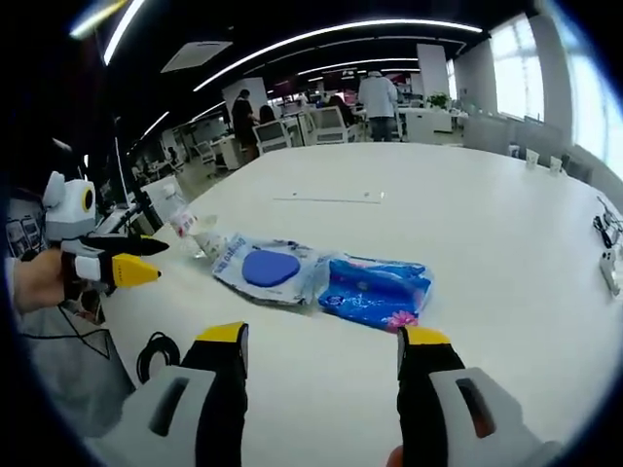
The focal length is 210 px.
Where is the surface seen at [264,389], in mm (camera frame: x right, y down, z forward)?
(-64, 175, 180)

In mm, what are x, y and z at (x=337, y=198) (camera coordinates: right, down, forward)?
(42, -93, 496)

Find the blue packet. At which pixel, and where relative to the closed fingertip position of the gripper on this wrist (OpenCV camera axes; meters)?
(375, 290), offset (0.059, 0.013, 0.123)

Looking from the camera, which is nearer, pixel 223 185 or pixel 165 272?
pixel 165 272

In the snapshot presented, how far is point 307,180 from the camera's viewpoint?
0.635 m

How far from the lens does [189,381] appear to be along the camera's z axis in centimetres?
4.8

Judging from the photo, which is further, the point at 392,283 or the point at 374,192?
the point at 374,192

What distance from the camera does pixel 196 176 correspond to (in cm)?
434.9

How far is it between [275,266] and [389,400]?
25.7cm

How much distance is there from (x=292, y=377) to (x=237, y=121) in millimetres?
3816

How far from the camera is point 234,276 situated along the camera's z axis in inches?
13.01

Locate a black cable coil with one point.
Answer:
[156,355]

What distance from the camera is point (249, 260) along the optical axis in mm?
351

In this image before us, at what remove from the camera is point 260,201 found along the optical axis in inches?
22.57

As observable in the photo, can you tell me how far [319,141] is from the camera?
2.567m

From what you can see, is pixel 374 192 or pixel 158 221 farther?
pixel 158 221

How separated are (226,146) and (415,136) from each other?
3.671 meters

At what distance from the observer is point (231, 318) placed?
269mm
